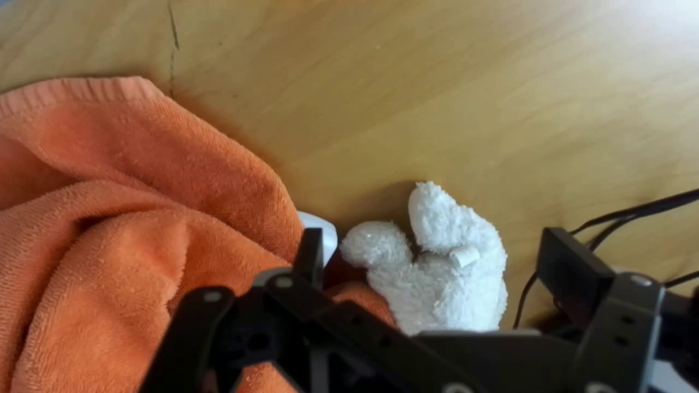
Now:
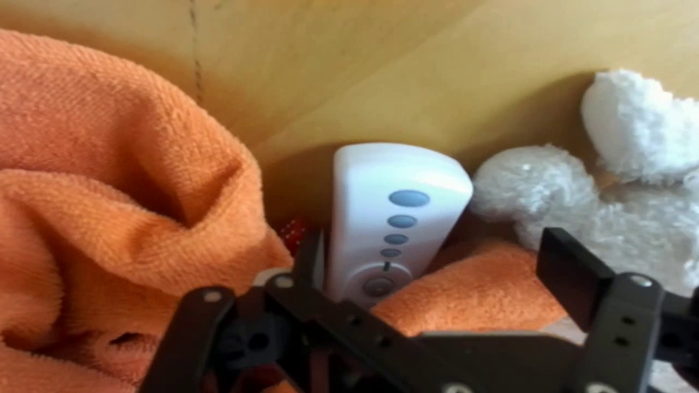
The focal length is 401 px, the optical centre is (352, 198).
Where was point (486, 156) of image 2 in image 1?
[354, 224]
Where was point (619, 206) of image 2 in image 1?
[416, 265]
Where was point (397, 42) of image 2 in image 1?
[292, 154]
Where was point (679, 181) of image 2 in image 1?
[447, 254]
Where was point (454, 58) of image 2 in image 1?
[328, 166]
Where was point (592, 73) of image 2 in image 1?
[413, 182]
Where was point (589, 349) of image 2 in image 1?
on the gripper
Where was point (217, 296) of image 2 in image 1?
on the gripper
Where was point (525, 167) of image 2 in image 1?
[368, 235]
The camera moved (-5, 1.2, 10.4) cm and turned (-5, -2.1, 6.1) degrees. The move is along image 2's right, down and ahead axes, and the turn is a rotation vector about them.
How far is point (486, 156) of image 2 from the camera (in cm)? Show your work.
Same point in image 1: (354, 224)
Lens distortion: small
Without the rotation = (354, 224) rotated by (5, 2.1, -6.1) degrees = (370, 188)
Parallax in x = 370 - 486 = -116 px
Pixels from centre = 370 - 352 = 18 px
Depth = (focal length * move right - pixels from centre * move ahead) / parallax = (401 * (-5) - 18 * 10.4) / (-116) = (-2005 - 187.2) / (-116) = -2192.2 / (-116) = 18.9 cm
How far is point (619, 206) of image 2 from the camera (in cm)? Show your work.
Same point in image 1: (416, 265)
Lens distortion: small
Without the rotation = (416, 265) rotated by (5, 2.1, -6.1) degrees = (435, 222)
Parallax in x = 435 - 619 = -184 px
Pixels from centre = 435 - 352 = 83 px
Depth = (focal length * move right - pixels from centre * move ahead) / parallax = (401 * (-5) - 83 * 10.4) / (-184) = (-2005 - 863.2) / (-184) = -2868.2 / (-184) = 15.6 cm
